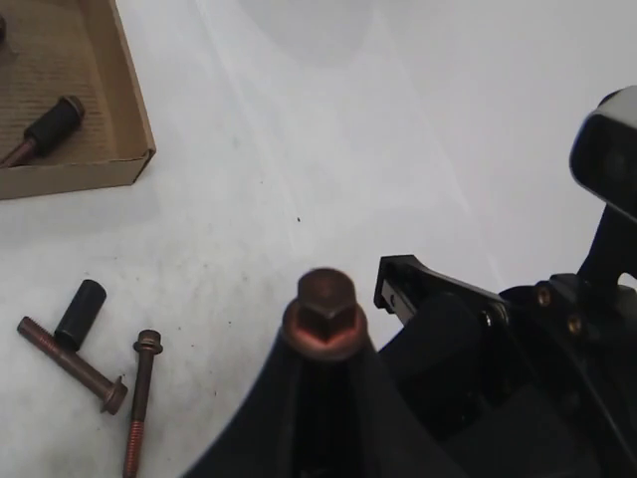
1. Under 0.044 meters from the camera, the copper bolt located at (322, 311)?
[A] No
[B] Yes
[A]
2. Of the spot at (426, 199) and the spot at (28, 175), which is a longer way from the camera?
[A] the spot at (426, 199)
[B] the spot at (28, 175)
[A]
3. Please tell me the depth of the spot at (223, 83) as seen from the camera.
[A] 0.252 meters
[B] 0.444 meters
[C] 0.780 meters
[B]
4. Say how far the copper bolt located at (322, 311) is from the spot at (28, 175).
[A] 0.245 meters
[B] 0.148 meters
[A]
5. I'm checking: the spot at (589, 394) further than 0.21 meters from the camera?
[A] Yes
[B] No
[B]
